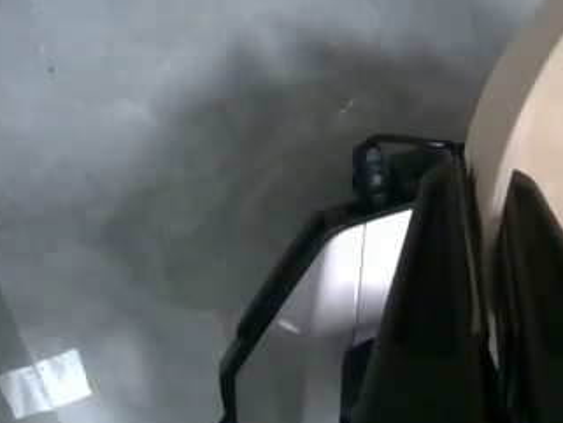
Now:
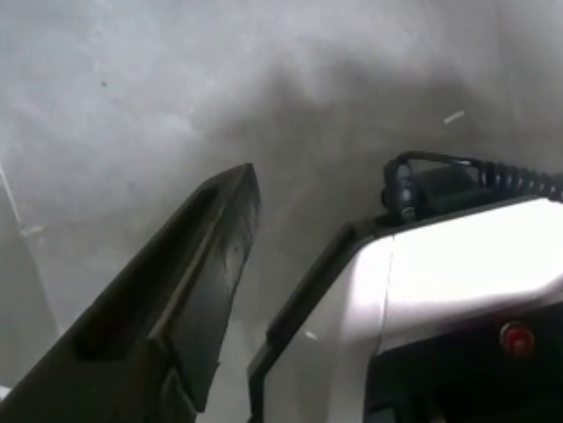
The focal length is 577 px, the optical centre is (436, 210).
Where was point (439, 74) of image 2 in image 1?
[409, 50]
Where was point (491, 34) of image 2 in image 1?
[463, 6]
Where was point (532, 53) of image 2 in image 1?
[505, 26]
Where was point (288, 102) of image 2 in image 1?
[252, 83]
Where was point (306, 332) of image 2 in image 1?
[281, 324]
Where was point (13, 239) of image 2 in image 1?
out of view
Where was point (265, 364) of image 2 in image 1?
[236, 360]
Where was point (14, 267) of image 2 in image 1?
out of view
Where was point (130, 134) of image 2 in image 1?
[84, 122]
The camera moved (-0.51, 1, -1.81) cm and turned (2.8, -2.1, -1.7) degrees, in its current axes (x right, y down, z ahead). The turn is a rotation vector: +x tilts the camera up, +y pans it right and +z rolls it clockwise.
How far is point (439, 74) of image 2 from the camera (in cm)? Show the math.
In image 1: (409, 50)
Lens distortion: small
With the camera's turn undone = (409, 50) rotated by (-2.8, 2.1, 1.7) degrees = (435, 80)
Disparity in y = 80 - 74 = 6 px, too small to triangulate
Depth by eye ~ 66.3 cm
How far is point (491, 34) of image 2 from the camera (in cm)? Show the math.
In image 1: (463, 6)
Lens distortion: small
With the camera's turn undone = (463, 6) rotated by (-2.8, 2.1, 1.7) degrees = (489, 38)
Disparity in y = 38 - 34 = 4 px, too small to triangulate
Depth by eye ~ 66.8 cm
